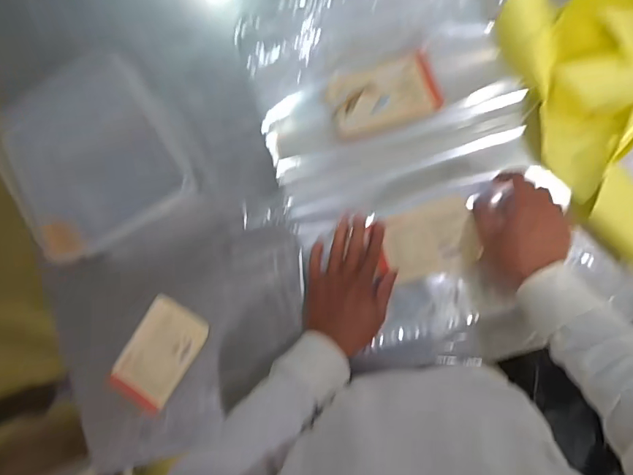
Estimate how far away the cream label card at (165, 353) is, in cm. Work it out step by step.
Opposite edges: (188, 308), (130, 399)
Physical size ≈ 14.6 cm
Size in the image = √((188 - 130)² + (399 - 308)²) = 108 px
Focal length ≈ 450 px
Depth = focal length · physical size / size in the image = 450 · 14.6 / 108 = 60.8 cm
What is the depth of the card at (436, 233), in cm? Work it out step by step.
Opposite edges: (379, 265), (480, 242)
Physical size ≈ 13.2 cm
Size in the image = √((480 - 379)² + (265 - 242)²) = 104 px
Depth = focal length · physical size / size in the image = 450 · 13.2 / 104 = 57.1 cm
